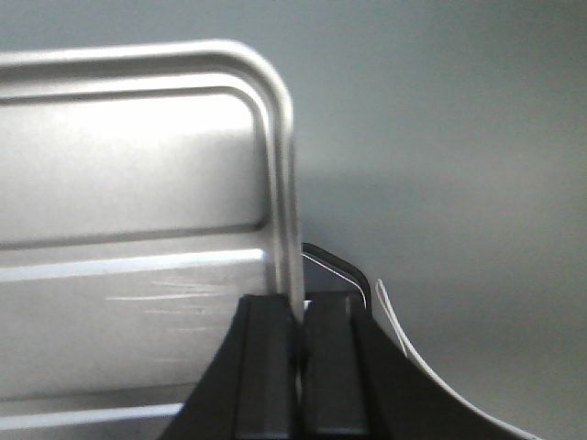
Input: Find the distance between the surface at (273,402) and the camera. A rough figure will do.
Output: 8 cm
Input: Guess how far the surface at (239,342) is from the lens. A rough figure will do.
Output: 10 cm
Input: how far the surface at (581,164) from the surface at (455,167)
A rough figure will do.
Output: 23 cm
Input: Work out how far the surface at (364,216) is from the camera's viewpoint. A rough figure will do.
Output: 100 cm
Input: What's the range from the camera to the surface at (455,167)? A rough figure will do.
Output: 99 cm
